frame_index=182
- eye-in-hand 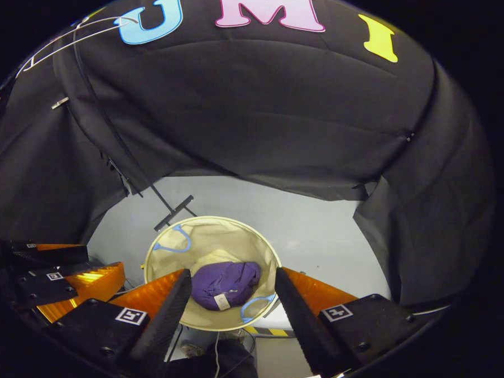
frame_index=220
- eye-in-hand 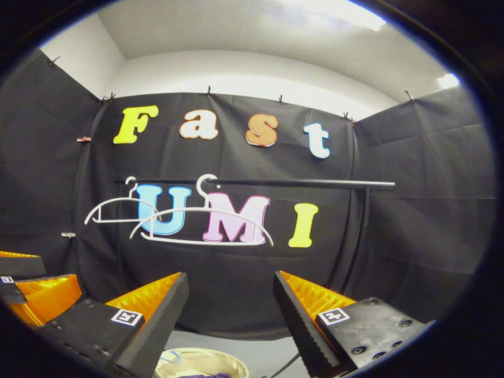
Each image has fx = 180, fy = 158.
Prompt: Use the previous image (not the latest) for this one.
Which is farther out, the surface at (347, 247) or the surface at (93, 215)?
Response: The surface at (93, 215).

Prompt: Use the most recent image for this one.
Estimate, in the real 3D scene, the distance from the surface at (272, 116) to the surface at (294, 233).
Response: Around 0.847 metres.

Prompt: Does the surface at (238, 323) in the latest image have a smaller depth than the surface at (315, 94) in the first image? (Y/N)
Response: N.

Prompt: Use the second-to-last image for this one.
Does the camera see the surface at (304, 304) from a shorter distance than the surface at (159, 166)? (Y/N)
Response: Y.

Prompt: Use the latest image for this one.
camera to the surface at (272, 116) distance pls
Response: Around 1.084 metres.

